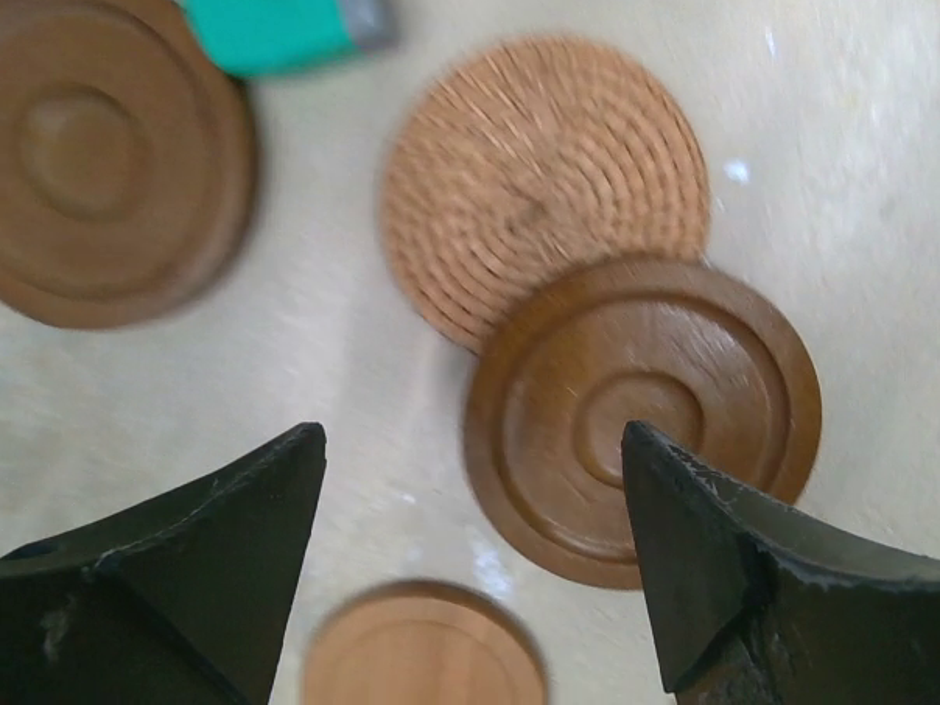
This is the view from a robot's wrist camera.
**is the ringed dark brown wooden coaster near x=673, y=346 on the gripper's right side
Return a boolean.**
True

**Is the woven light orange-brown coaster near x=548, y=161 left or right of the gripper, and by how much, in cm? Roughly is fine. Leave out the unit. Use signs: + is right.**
2

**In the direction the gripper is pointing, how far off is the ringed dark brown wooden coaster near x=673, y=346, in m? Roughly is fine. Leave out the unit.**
0.04

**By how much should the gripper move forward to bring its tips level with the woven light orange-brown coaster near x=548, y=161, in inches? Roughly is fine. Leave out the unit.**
3

